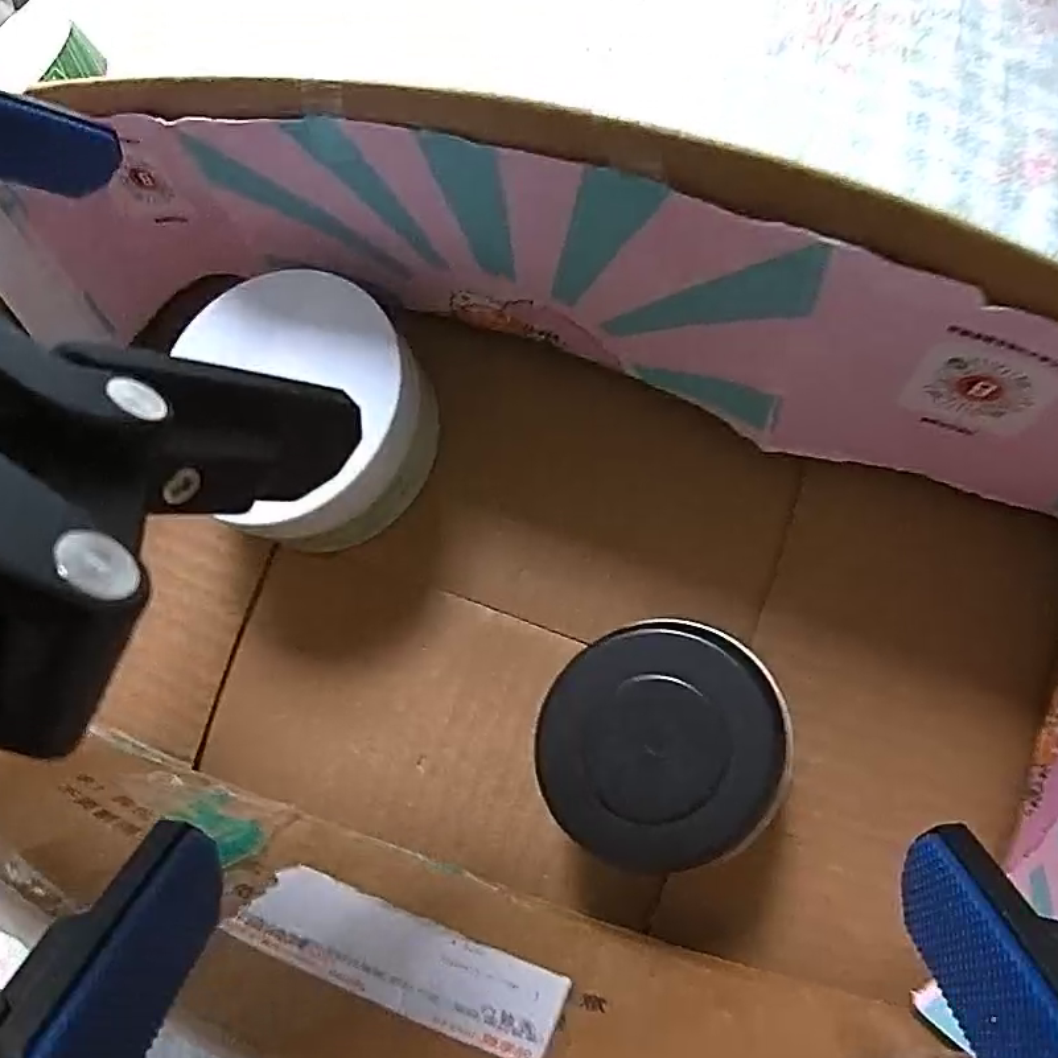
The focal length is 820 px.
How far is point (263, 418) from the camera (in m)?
0.094
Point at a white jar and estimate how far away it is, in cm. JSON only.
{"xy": [316, 325], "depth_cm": 18.7}
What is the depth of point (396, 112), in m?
0.135
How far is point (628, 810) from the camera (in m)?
0.158
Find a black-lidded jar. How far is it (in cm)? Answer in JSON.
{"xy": [662, 746], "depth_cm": 15.8}
